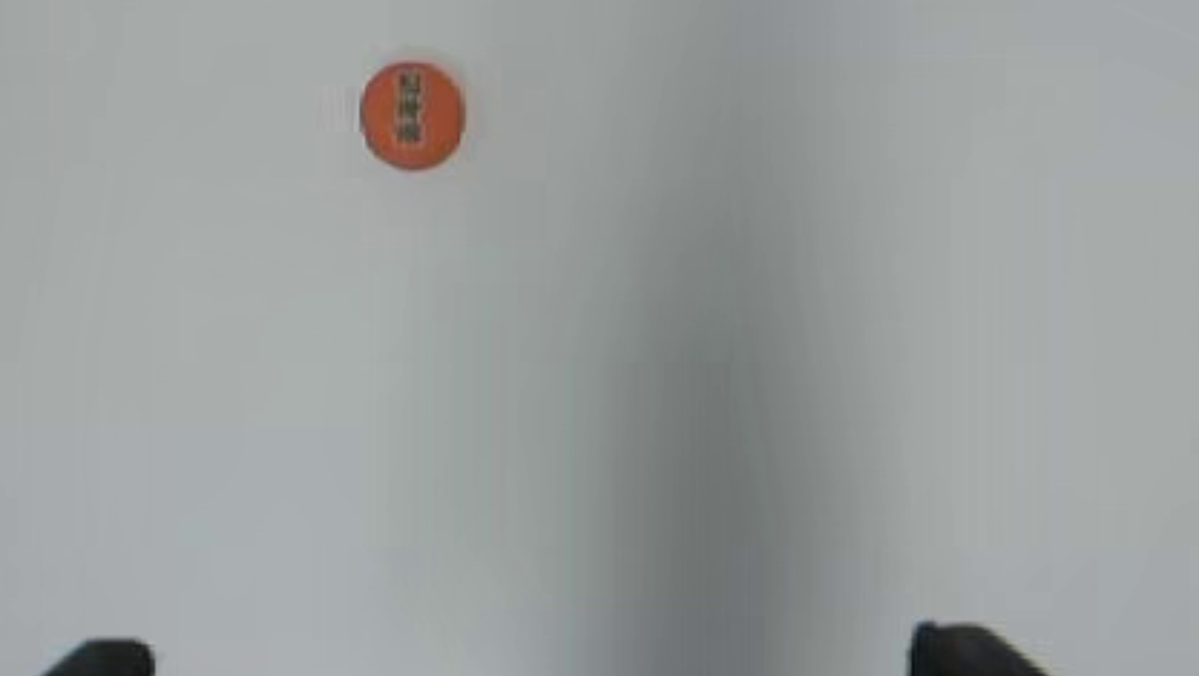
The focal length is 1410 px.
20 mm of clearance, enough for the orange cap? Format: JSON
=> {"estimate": false}
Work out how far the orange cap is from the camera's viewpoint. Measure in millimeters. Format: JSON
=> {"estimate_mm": 415}
